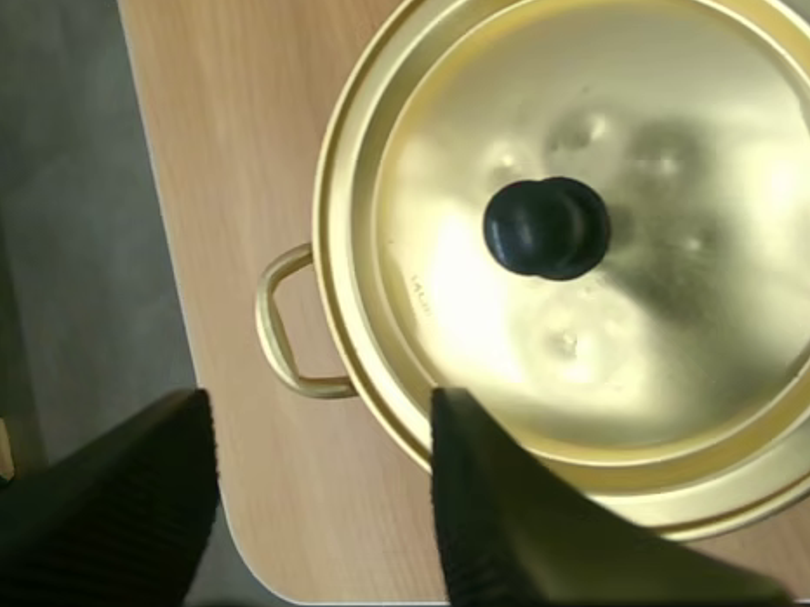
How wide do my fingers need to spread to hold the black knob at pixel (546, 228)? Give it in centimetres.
3.4 centimetres
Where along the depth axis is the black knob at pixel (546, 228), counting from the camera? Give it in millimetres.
161 millimetres
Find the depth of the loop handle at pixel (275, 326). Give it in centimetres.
22.8 centimetres
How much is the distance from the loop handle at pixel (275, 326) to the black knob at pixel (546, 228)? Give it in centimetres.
10.6 centimetres
